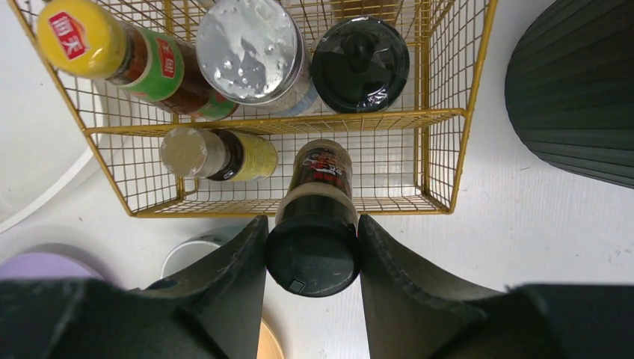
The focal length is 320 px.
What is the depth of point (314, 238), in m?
0.125
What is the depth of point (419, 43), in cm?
32.1
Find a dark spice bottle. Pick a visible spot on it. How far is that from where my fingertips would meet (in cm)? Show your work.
Where the fingertips would meet: pixel (314, 221), depth ≈ 14.9 cm
Dark spice bottle: pixel (104, 48), depth ≈ 14.0 cm
Ahead = object depth - fingertip depth = 14.0 - 14.9 = -0.9 cm
Right of the fingertips ≈ -9.2 cm
Down from the fingertips ≈ -7.6 cm
Distance = sqrt(ahead^2 + right^2 + down^2) = sqrt((-0.9)^2 + (-9.2)^2 + (-7.6)^2) = 12.0 cm
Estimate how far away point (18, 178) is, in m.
0.402
